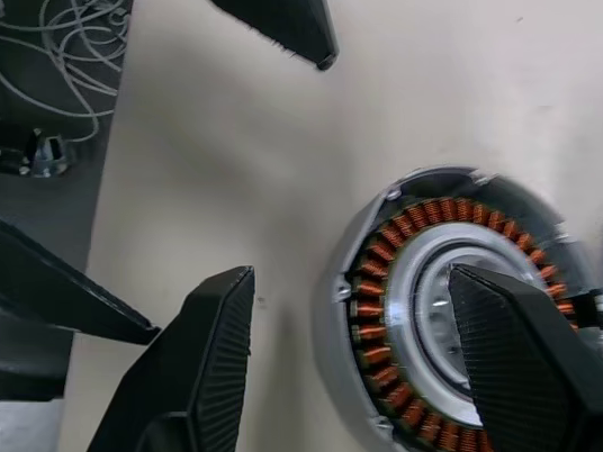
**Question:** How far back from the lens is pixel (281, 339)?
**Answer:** ~123 millimetres

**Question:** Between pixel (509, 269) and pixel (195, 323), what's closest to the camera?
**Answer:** pixel (195, 323)

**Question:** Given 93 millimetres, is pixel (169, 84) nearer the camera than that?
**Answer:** no

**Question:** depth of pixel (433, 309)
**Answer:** ~116 millimetres

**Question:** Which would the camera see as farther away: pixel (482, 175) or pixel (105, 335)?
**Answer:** pixel (482, 175)

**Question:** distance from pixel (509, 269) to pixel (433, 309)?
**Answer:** ~27 millimetres

